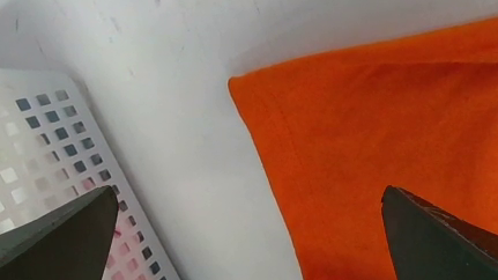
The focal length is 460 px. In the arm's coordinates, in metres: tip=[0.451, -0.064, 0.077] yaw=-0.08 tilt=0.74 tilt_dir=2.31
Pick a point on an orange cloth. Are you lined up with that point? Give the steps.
Orange cloth: at (489, 118)
Spot straight below the gripper: (327, 136)
Gap right in the picture ~ 0.061 m
Gap up in the picture ~ 0.020 m
Picture right, in the arm's axes = (cos(yaw), sin(yaw)) = (cos(-0.08), sin(-0.08)) = (0.997, -0.080)
Picture up, in the arm's axes = (-sin(yaw), cos(yaw)) = (0.080, 0.997)
Move = gap right * picture right + gap up * picture up = 0.061 * (0.997, -0.080) + 0.020 * (0.080, 0.997) = (0.062, 0.015) m
Goal = tip + move = (0.451, -0.064) + (0.062, 0.015) = (0.513, -0.049) m
Distance to move = sqrt(0.062**2 + 0.015**2) = 0.064 m
Lined up (within 0.02 m)? 0.064 >= 0.02, so no
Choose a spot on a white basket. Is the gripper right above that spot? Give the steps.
White basket: at (9, 142)
Spot straight below the gripper: (327, 136)
Gap right in the picture ~ -0.136 m
Gap up in the picture ~ -0.012 m
Picture right, in the arm's axes = (cos(yaw), sin(yaw)) = (cos(-0.08), sin(-0.08)) = (0.997, -0.080)
Picture up, in the arm's axes = (-sin(yaw), cos(yaw)) = (0.080, 0.997)
Move = gap right * picture right + gap up * picture up = -0.136 * (0.997, -0.080) + (-0.012) * (0.080, 0.997) = (-0.137, -0.001) m
Goal = tip + move = (0.451, -0.064) + (-0.137, -0.001) = (0.314, -0.065) m
Distance to move = sqrt((-0.137)**2 + (-0.001)**2) = 0.137 m
Lined up (within 0.02 m)? 0.137 >= 0.02, so no
